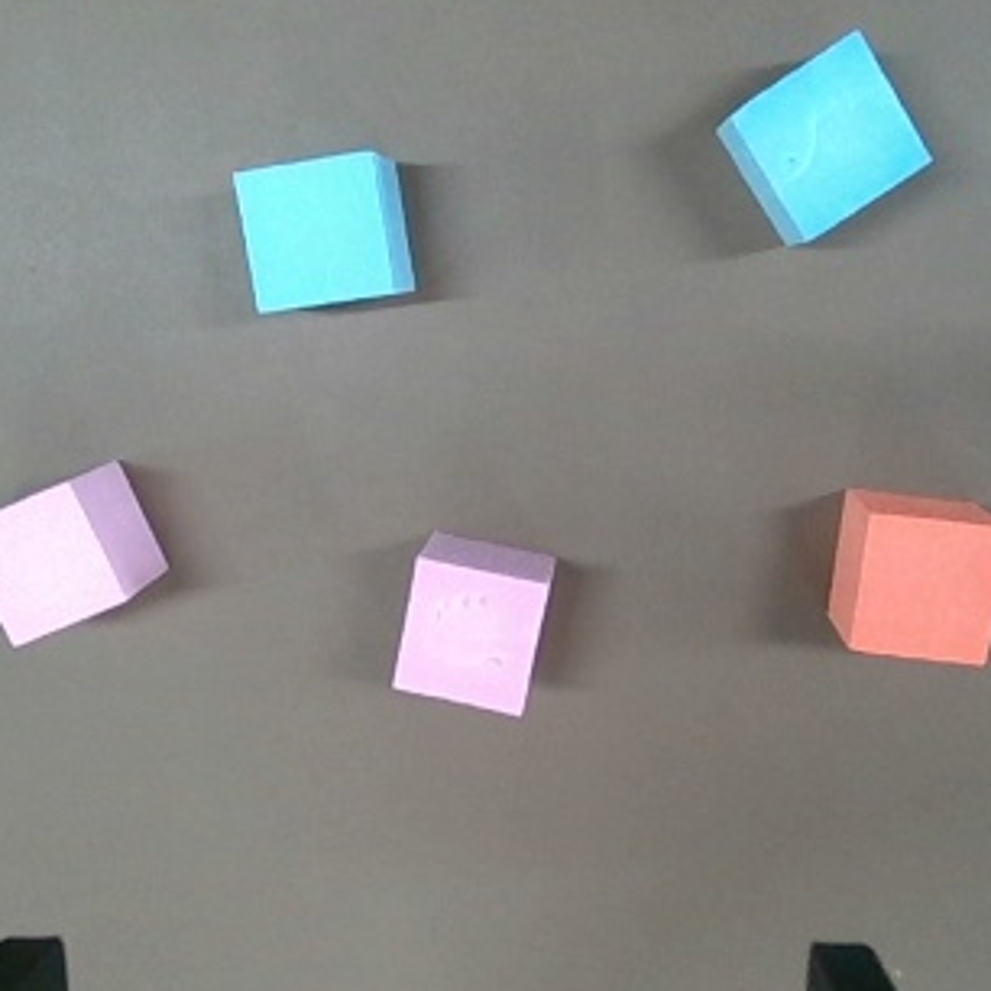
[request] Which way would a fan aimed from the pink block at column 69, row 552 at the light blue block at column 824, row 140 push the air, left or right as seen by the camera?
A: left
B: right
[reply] B
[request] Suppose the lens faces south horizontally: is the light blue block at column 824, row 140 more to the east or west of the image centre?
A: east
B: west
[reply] B
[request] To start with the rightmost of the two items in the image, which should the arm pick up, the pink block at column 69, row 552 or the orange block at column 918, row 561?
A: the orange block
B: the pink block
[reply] A
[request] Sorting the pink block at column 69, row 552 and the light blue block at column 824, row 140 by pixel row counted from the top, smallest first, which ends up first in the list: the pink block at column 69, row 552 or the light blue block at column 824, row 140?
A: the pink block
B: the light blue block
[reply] B
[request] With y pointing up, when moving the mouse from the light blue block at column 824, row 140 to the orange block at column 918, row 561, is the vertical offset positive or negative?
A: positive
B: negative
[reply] B
